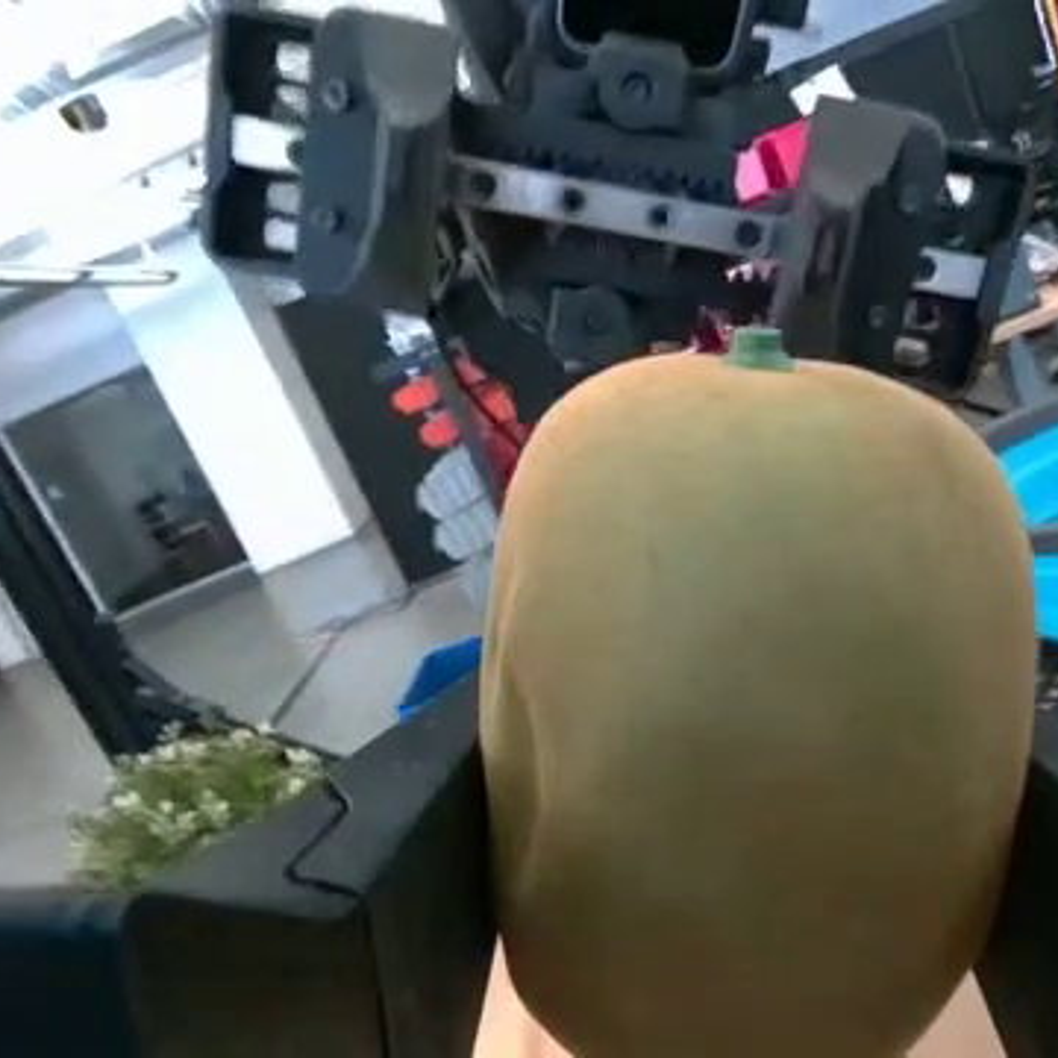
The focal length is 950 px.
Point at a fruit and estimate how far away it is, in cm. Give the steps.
Pixel: (759, 665)
Edges: (483, 693), (1033, 693)
Apparent span = 1033 - 483 = 550 px
Actual span ≈ 4.3 cm
Distance = focal length × actual span / apparent span = 950 × 4.3 / 550 = 7.4 cm
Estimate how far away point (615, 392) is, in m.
0.075
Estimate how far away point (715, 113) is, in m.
0.225
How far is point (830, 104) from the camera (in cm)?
19.7
